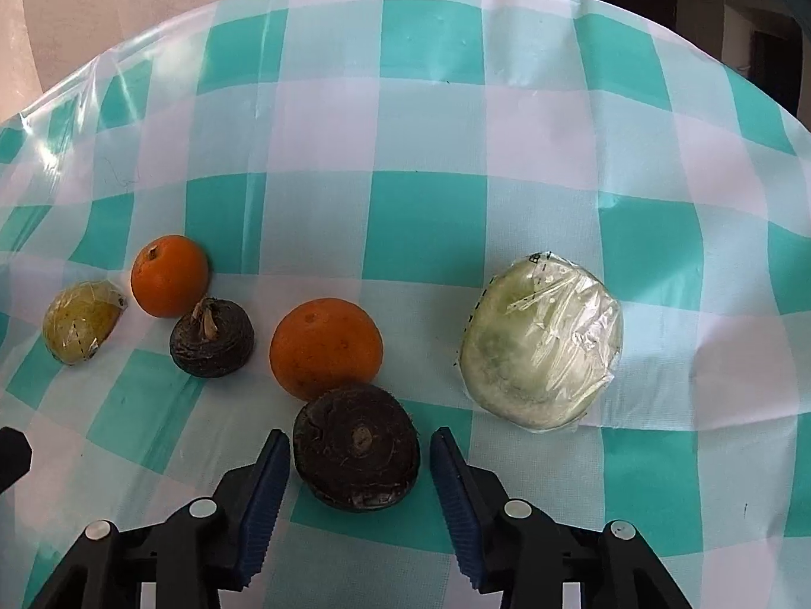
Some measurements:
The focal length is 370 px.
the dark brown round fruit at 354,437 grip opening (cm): 4
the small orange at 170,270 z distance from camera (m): 0.16
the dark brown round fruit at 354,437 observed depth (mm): 109
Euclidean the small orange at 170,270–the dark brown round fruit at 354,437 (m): 0.13
